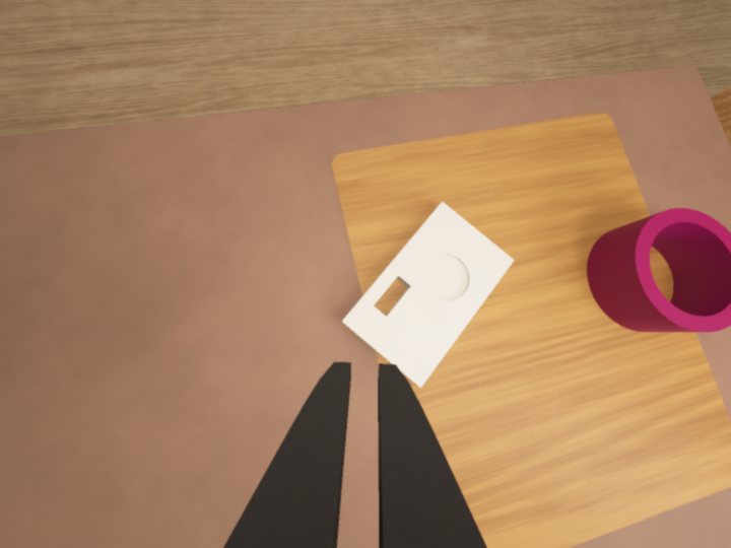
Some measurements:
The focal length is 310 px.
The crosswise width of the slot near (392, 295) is 14 mm.
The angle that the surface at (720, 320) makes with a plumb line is 89°.
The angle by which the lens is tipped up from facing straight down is 12°.
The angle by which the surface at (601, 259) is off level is 90°.
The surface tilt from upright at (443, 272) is 90°.
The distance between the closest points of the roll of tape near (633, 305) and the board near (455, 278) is 78 mm.
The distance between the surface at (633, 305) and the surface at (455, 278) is 143 mm.
